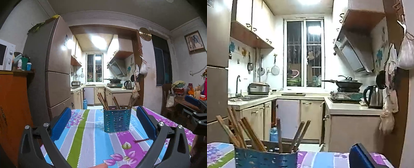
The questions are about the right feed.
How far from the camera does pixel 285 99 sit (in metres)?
3.075

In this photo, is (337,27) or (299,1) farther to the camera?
(299,1)

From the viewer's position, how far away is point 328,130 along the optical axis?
69.03 inches

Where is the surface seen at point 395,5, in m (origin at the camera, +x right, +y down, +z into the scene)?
(0.686, -0.600, 1.297)

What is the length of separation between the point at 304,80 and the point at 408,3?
8.523 feet

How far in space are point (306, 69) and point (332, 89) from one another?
628mm

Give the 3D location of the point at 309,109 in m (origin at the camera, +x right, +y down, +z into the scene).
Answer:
(-0.006, 0.394, 3.006)

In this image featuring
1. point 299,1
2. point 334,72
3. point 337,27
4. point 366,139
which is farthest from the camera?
point 334,72

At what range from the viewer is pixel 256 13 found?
2.389 m

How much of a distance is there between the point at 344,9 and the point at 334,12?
1100 mm

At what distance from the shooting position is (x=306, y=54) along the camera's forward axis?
3631 millimetres

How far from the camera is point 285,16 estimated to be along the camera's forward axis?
3549 millimetres

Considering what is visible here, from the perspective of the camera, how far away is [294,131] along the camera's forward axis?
306.2 cm

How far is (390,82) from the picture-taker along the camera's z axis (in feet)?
4.545

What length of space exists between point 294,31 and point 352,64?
149.6 cm

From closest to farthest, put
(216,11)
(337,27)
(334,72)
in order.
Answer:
(216,11), (337,27), (334,72)

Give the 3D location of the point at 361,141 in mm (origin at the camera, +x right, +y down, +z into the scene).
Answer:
(457, 487, 1577)

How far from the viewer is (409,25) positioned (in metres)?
1.283

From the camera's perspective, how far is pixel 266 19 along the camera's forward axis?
2.898 metres

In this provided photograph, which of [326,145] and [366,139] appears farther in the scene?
[326,145]

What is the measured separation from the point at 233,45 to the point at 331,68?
178.9 centimetres

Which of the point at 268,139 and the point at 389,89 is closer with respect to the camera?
the point at 389,89

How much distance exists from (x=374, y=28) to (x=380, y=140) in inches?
48.66
